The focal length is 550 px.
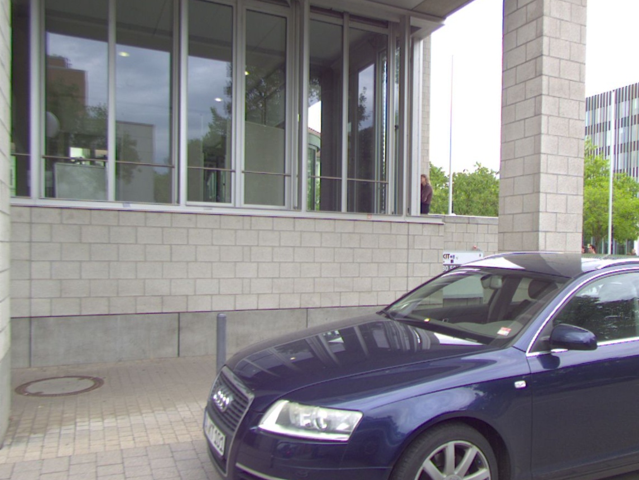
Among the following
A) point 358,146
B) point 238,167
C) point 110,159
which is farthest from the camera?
point 358,146

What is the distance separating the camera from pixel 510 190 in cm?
620

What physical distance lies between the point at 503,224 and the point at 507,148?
0.83 meters

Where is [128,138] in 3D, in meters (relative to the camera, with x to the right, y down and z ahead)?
(-2.78, -1.43, 8.29)

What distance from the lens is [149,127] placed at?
8.26 metres

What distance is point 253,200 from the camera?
8671 mm

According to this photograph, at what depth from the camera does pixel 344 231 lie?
7.74 metres

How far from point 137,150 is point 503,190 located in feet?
17.1

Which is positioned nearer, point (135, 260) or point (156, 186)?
point (135, 260)

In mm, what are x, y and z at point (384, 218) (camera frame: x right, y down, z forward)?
(946, -294, 7991)

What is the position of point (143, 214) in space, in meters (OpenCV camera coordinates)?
(-2.09, -0.29, 6.72)

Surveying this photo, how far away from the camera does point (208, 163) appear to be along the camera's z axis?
28.5 feet

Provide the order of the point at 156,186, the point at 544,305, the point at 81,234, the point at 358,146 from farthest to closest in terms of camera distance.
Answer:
the point at 358,146 → the point at 156,186 → the point at 81,234 → the point at 544,305

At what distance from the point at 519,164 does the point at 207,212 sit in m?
3.75

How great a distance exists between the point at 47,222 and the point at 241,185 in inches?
115

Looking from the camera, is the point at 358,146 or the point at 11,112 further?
the point at 358,146

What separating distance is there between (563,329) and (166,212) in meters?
4.66

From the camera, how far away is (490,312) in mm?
4771

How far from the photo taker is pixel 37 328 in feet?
20.5

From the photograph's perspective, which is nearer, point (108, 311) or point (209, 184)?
point (108, 311)

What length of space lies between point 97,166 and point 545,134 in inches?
224

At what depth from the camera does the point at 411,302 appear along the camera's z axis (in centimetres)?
437

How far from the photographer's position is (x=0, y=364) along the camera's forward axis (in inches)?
240
